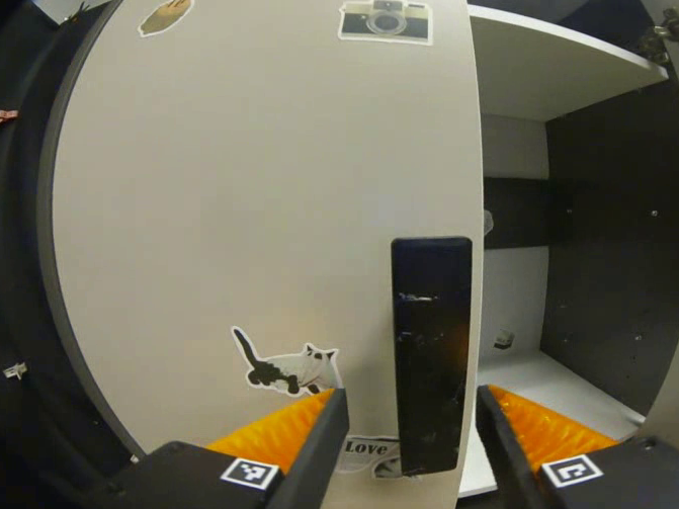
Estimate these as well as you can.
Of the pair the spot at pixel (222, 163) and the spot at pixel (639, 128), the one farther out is the spot at pixel (639, 128).
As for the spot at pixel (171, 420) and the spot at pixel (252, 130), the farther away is the spot at pixel (171, 420).
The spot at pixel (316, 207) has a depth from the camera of 14.2cm.
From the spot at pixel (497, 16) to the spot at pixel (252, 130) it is 20.4cm.
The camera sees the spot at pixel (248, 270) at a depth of 14.7cm.
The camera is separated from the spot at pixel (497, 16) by 15.7cm.
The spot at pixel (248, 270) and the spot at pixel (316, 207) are 4.6cm apart.
